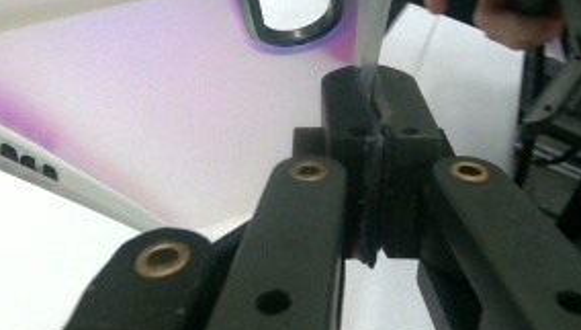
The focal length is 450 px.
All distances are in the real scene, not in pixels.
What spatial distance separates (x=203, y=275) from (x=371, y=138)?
1.68 inches

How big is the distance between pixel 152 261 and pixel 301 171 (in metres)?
0.030

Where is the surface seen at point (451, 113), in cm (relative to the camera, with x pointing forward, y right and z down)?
(40.0, 15.0, -4.8)

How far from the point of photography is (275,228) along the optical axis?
0.068 metres

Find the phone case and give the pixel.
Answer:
[105, 103]

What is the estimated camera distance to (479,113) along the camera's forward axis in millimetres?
407

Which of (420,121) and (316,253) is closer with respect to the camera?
(316,253)

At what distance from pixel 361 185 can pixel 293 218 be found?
0.084 ft

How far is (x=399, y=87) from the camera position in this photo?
4.13 inches

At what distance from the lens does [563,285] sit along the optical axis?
5.4cm

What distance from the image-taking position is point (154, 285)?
2.37 inches

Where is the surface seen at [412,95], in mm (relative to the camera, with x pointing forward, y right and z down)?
(101, 29, -16)

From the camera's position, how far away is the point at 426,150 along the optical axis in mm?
85

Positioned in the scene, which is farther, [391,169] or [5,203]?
[5,203]

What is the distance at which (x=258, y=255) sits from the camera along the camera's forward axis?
0.063 metres

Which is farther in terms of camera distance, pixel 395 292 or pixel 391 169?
pixel 395 292

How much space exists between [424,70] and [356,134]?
1.225 ft

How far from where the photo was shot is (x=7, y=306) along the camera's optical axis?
247 mm
